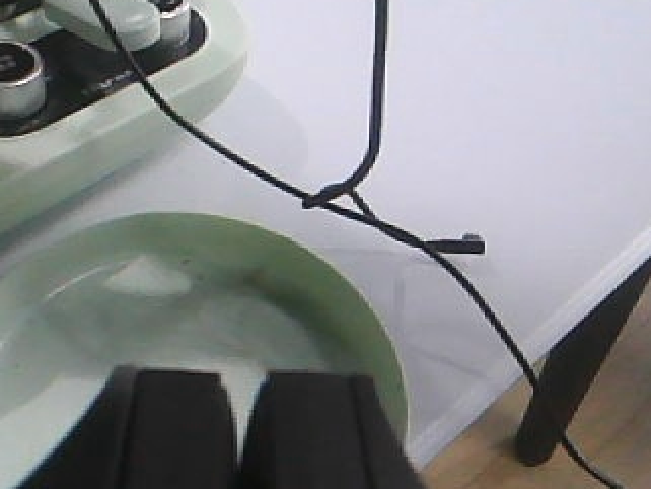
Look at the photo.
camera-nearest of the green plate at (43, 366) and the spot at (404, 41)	The green plate at (43, 366)
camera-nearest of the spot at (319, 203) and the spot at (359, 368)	The spot at (359, 368)
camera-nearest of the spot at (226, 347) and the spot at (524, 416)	The spot at (226, 347)
